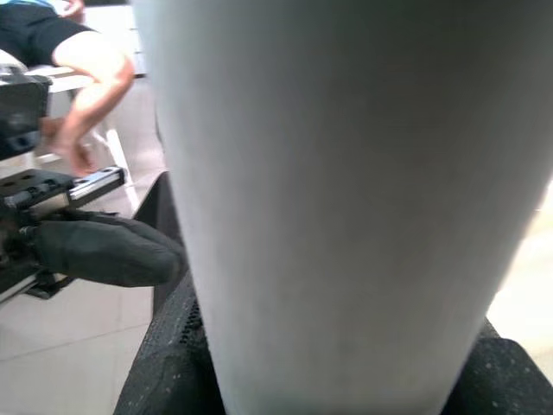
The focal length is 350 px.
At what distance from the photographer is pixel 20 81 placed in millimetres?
172

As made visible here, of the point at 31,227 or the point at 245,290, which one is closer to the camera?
the point at 245,290

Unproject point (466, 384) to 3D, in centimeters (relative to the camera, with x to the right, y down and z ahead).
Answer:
(3.4, 3.2, 6.3)

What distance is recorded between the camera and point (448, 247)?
0.166 feet

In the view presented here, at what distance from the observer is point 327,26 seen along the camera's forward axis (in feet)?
0.128

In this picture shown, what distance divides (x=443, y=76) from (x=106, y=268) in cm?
16.9

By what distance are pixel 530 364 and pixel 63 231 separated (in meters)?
0.188

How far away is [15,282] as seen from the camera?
0.575 feet

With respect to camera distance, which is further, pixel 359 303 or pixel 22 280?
pixel 22 280

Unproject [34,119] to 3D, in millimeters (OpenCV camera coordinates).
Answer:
(-126, -45, 182)

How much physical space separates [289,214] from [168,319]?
3.4 centimetres

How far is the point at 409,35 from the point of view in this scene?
0.126 feet

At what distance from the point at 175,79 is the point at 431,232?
4.1 cm

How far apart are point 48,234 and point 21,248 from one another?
0.053ft

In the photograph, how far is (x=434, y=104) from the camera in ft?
0.135

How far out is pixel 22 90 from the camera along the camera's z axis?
17.3 centimetres

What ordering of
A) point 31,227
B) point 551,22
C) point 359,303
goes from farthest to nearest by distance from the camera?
1. point 31,227
2. point 359,303
3. point 551,22

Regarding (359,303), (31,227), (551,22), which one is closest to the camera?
(551,22)

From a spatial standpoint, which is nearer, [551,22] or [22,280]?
[551,22]

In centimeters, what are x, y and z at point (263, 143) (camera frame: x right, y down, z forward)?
(-0.2, -0.8, 4.6)

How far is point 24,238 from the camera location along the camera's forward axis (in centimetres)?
17.4

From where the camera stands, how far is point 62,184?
186mm
